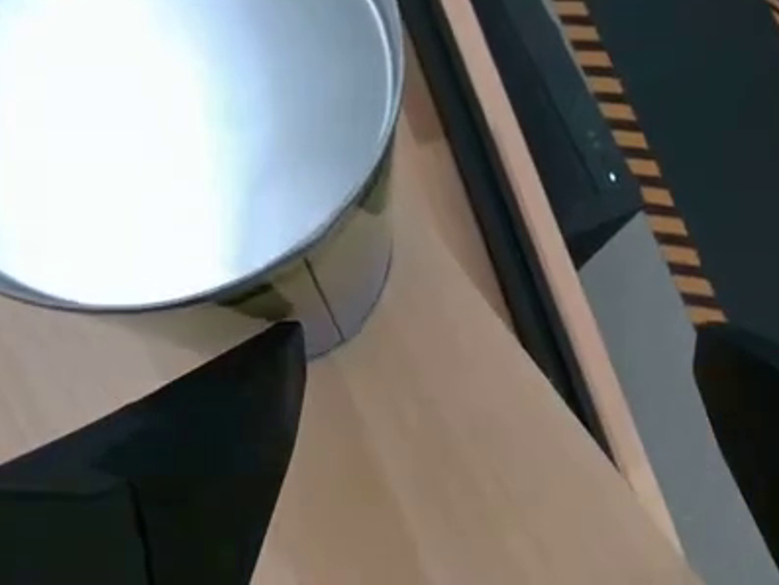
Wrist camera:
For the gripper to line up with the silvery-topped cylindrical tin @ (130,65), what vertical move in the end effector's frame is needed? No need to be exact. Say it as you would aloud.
up by four centimetres
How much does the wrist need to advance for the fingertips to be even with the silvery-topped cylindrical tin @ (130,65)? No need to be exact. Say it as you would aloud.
three centimetres
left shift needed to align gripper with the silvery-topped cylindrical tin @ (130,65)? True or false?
true
